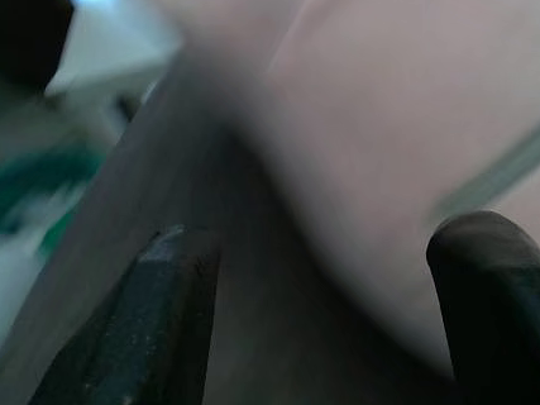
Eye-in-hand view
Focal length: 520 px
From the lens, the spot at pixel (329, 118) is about 0.175 m away.
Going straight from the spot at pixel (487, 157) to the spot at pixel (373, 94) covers 0.042 m.
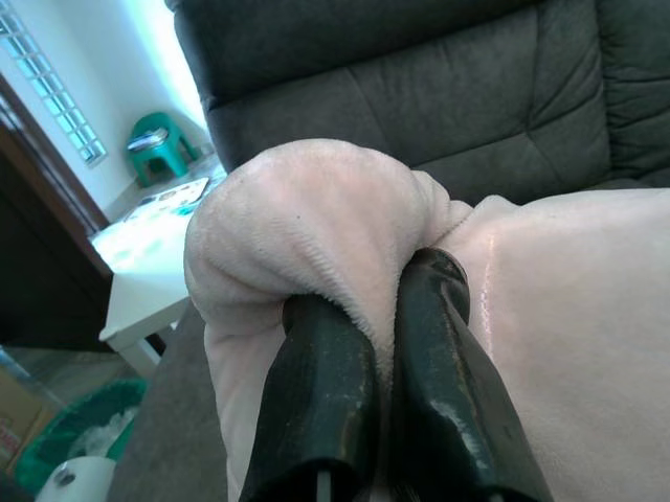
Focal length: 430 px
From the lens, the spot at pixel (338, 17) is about 0.641 m away.
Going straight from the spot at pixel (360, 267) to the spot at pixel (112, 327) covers 1.046 m.
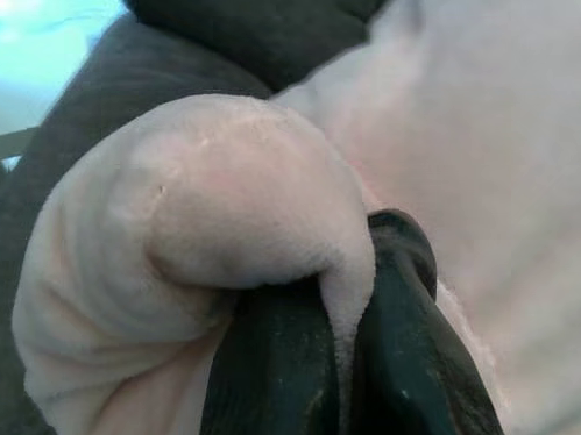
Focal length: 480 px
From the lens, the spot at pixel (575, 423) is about 0.094 m away.
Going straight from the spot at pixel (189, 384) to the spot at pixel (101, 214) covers 0.046 m.
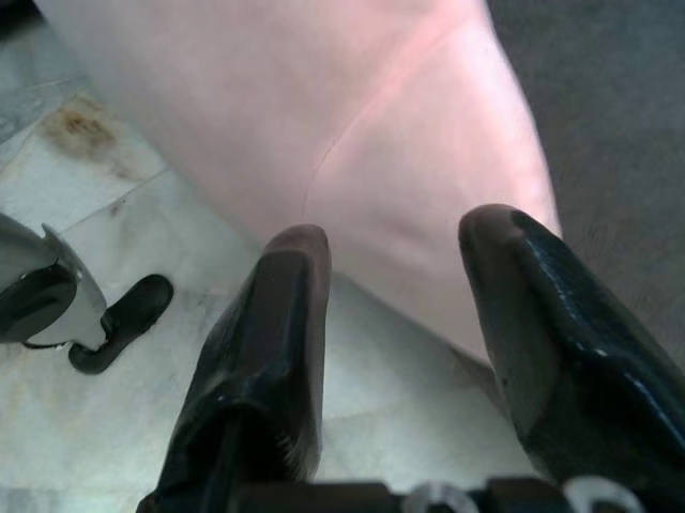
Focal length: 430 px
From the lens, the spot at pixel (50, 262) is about 0.432 m away.
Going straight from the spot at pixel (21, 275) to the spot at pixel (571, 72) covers 0.511 m.
